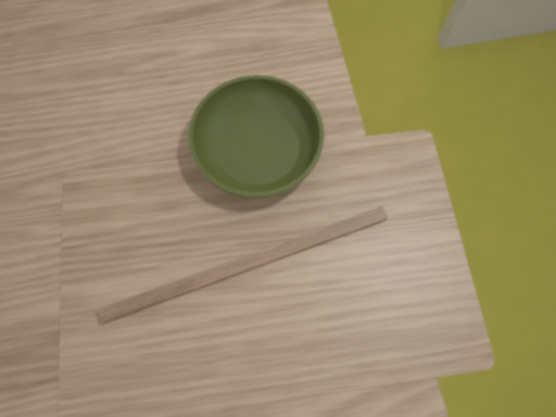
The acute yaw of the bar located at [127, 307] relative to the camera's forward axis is 69°.
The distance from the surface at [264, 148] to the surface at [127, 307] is 8 in.
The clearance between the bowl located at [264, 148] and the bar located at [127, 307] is 2 in.
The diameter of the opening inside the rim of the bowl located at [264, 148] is 5 in.
